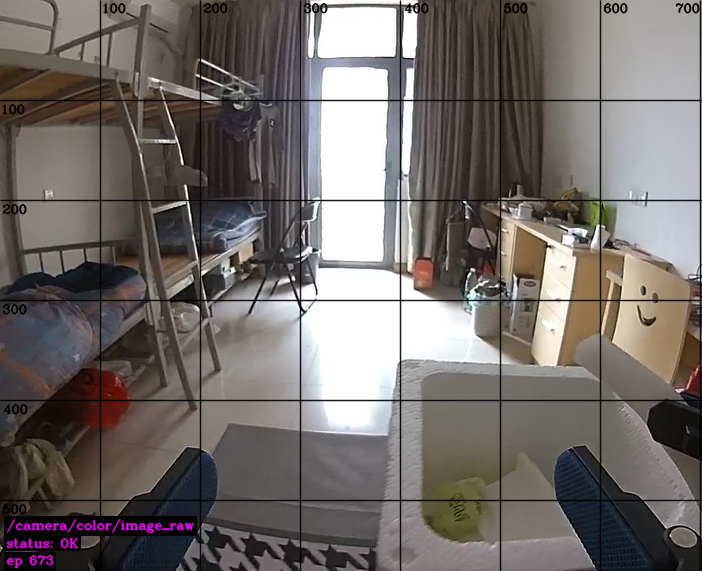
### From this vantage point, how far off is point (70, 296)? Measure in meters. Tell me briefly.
Around 1.35 m.

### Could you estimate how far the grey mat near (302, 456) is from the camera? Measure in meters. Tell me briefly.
Its depth is about 0.41 m.

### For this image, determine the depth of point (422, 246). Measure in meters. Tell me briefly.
Maybe 3.53 m.

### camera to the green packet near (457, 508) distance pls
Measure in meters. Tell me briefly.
It's about 0.24 m away.

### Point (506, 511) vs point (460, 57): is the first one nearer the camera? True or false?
True.

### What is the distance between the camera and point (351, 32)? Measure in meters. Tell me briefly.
3.28 m, roughly.

